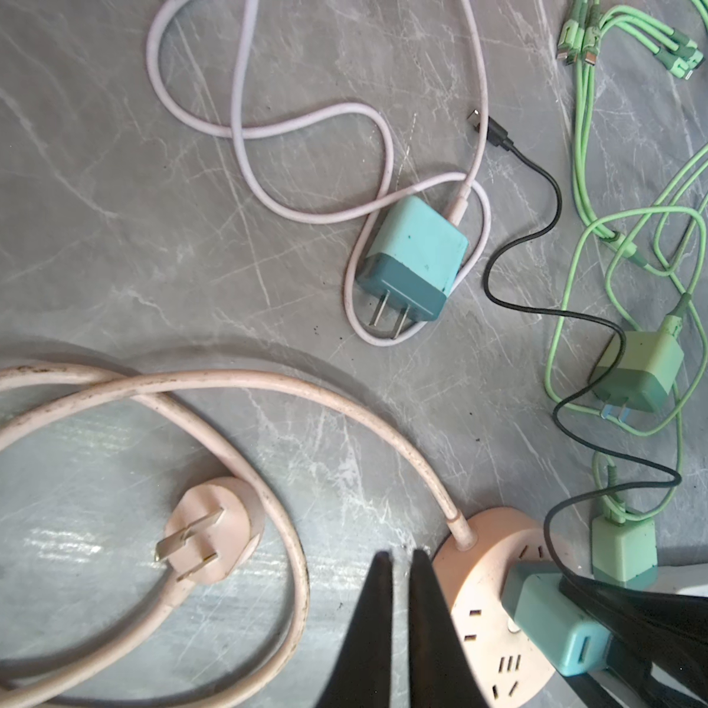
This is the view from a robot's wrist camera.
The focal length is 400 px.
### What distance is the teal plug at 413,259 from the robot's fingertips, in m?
0.128

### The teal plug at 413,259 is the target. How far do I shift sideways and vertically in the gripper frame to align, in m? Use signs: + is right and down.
[0.004, -0.038]

